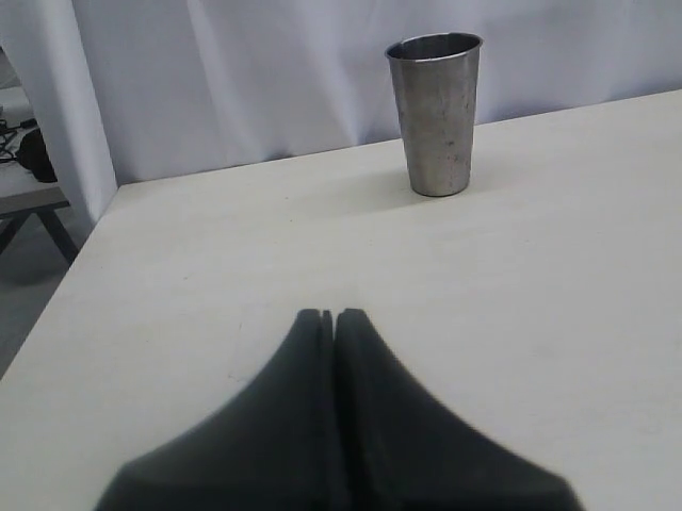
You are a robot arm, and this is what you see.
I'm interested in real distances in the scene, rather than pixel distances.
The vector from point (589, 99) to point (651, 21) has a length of 11 cm.
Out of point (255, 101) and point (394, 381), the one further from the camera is point (255, 101).
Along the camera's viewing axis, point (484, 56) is 64 cm out.
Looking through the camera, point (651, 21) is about 63 cm away.
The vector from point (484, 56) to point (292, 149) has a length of 26 cm.
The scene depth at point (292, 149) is 68 cm.
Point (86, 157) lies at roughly 62 cm from the camera.
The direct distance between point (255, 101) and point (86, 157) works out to 21 cm.
